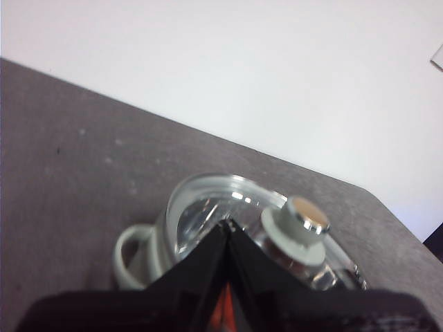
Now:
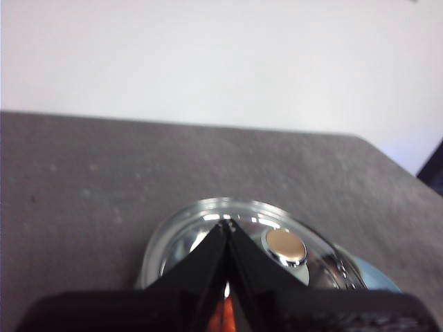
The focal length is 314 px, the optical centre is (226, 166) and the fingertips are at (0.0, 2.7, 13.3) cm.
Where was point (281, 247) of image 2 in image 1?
[306, 213]
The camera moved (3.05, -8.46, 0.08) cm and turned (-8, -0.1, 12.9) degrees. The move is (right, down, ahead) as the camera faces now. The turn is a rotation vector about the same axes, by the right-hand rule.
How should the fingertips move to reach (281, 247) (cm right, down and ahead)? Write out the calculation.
Same point in image 1: (306, 213)
Lens distortion: small
With the camera's turn undone = (306, 213) rotated by (8, 0.1, -12.9) degrees = (310, 150)
Disparity in y = 150 - 247 = -97 px
Pixels from centre = 150 - 166 = -16 px
Depth = (focal length * move down - pixels from centre * move ahead) / disparity = (314 * (-8.46) - (-16) * 0.08) / (-97) = (-2656.44 - (-1.28)) / (-97) = -2655.16 / (-97) = 27.4 cm
Right of the camera = (x - centre x) * depth / focal length = (281 - 226) * 27.4 / 314 = 4.8 cm
Down from the camera = (y - centre y) * depth / focal length = (247 - 166) * 27.4 / 314 = 7.1 cm
Offset = (right, down, depth) - fingertips = (4.8, 7.1, 27.4) - (0.0, 2.7, 13.3) = (4.8, 4.4, 14.1) cm
Would the fingertips close on that exact spot? no
